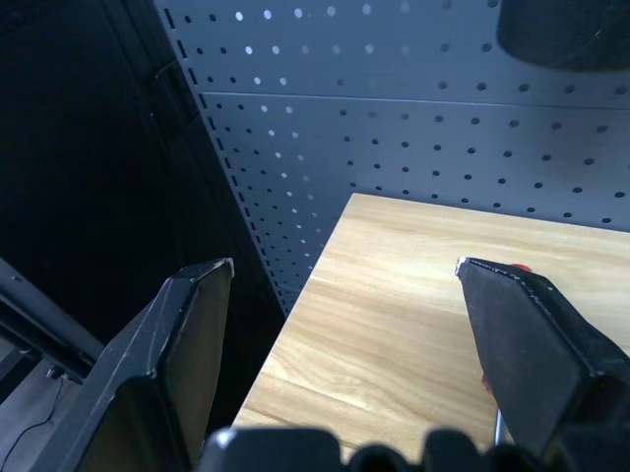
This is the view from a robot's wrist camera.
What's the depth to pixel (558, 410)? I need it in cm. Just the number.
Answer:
6.5
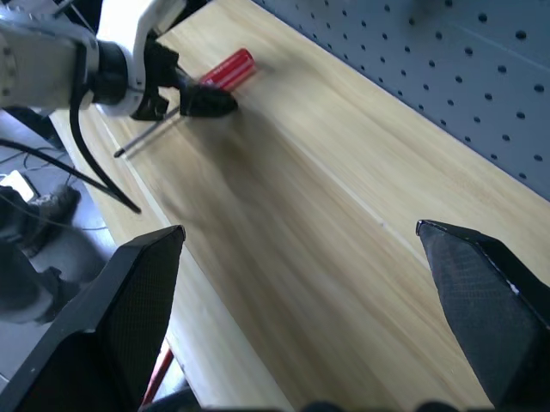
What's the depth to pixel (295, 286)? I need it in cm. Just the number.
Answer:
26.7
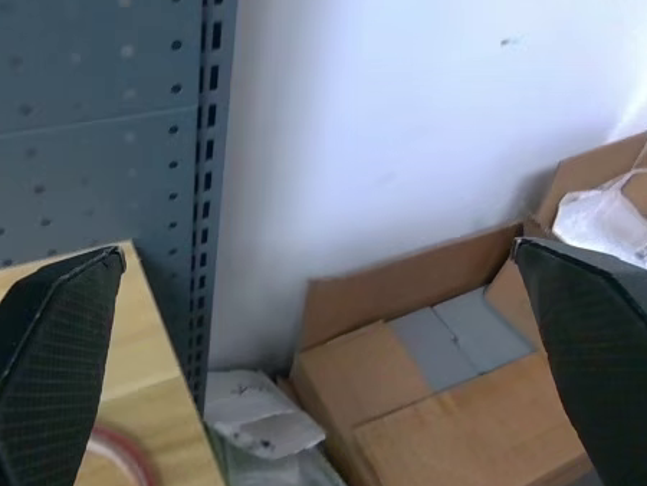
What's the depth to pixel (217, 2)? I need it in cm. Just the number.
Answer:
30.1
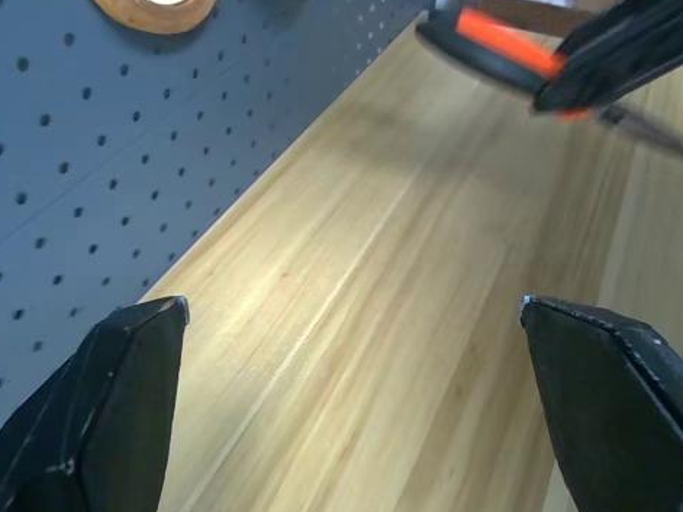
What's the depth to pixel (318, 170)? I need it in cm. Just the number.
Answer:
42.4
